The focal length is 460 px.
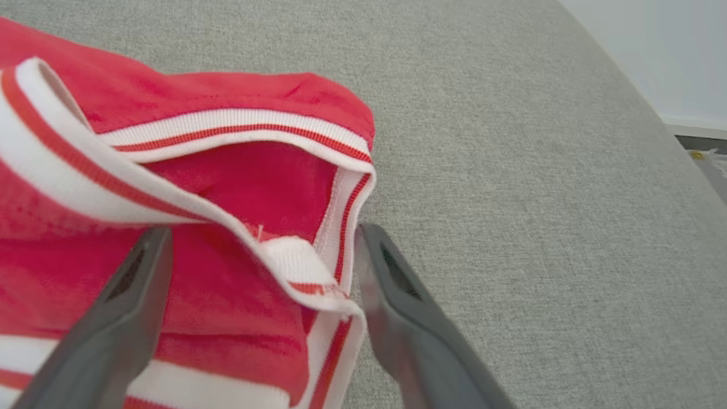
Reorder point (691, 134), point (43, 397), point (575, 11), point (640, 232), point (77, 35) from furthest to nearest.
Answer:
point (691, 134), point (575, 11), point (640, 232), point (77, 35), point (43, 397)

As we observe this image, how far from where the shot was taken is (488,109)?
26.9 centimetres

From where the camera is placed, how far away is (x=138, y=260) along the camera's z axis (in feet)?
0.291

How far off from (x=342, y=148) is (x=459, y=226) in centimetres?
7.5

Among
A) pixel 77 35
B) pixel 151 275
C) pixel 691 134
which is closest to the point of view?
pixel 151 275

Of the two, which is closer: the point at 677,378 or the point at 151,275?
the point at 151,275

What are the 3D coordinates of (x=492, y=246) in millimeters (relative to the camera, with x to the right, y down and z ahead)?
(55, 19, 209)

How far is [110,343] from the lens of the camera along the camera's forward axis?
69 millimetres

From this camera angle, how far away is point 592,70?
35.0 centimetres

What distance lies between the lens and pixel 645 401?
19.2 centimetres

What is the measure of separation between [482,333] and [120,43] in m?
0.207

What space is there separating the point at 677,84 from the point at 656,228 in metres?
0.650

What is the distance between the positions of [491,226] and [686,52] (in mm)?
694

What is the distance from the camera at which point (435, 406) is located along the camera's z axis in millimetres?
72

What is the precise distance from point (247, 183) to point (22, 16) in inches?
6.07

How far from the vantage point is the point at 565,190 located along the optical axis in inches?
9.81

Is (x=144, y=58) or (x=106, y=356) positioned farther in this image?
(x=144, y=58)

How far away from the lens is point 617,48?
0.706 meters

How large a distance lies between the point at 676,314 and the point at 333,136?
0.585 feet

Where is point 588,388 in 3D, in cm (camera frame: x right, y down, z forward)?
(8.5, 7.1, 18.6)

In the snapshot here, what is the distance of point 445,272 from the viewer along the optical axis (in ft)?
0.632

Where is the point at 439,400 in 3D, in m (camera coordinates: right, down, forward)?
(0.012, 0.030, 0.072)
